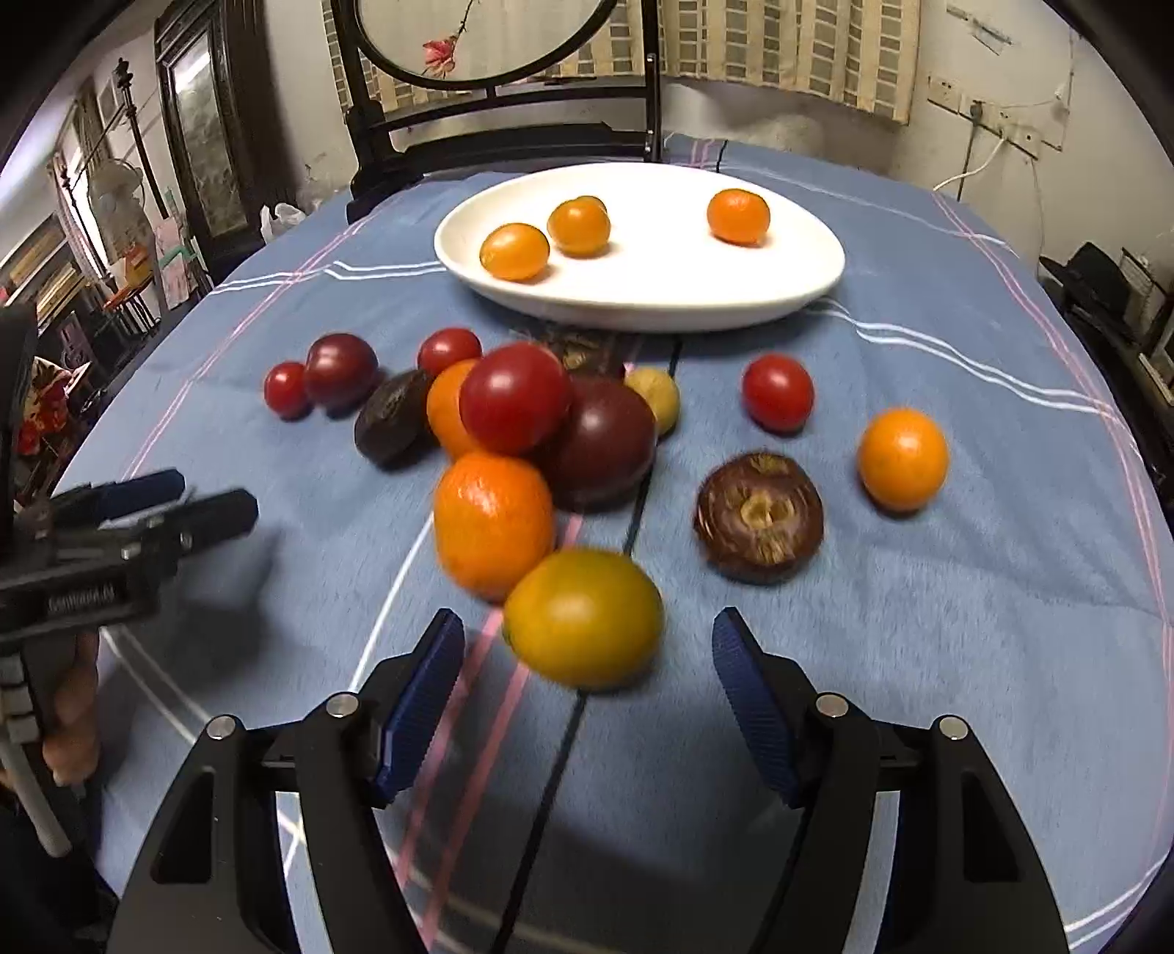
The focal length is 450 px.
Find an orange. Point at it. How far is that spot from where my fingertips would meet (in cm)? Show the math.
Where the fingertips would meet: at (593, 624), depth ~ 12.9 cm
Orange: at (491, 505), depth ~ 11.7 cm
Forward = object depth - fingertip depth = 11.7 - 12.9 = -1.2 cm
Right of the fingertips ~ -2.7 cm
Down from the fingertips ~ -3.5 cm
Total distance = sqrt(forward**2 + right**2 + down**2) = sqrt((-1.2)**2 + (-2.7)**2 + (-3.5)**2) = 4.6 cm
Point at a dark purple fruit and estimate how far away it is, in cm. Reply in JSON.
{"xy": [601, 452], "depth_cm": 13.4}
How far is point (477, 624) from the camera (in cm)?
13.6
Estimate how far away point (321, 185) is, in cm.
109.4
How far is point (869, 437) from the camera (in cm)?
14.0
